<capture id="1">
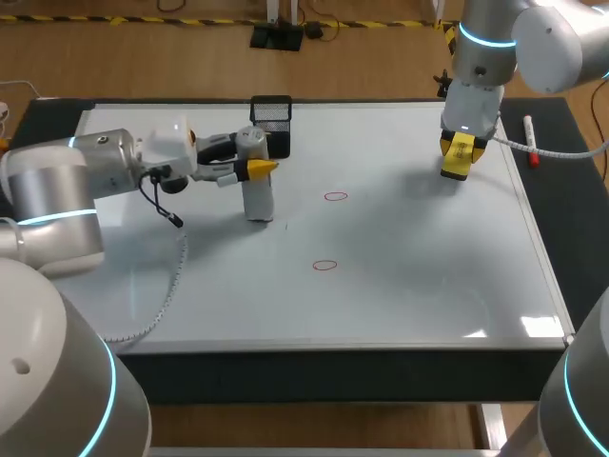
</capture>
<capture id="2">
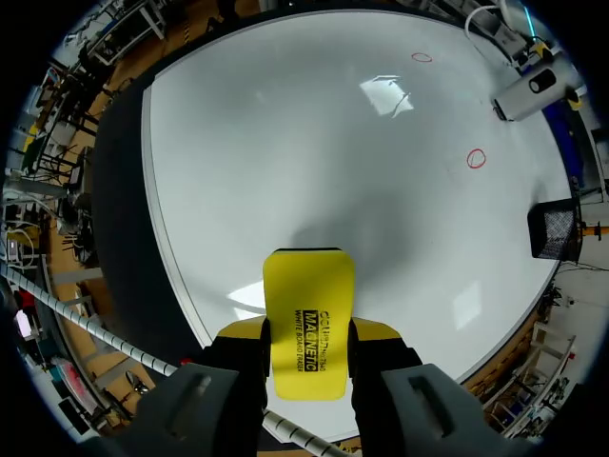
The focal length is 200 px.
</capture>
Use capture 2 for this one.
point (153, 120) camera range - 16.5cm.
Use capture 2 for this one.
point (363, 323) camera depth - 9.4cm.
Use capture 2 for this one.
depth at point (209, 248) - 16.2cm.
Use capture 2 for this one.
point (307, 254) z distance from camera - 9.6cm.
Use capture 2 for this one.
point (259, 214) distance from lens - 16.2cm.
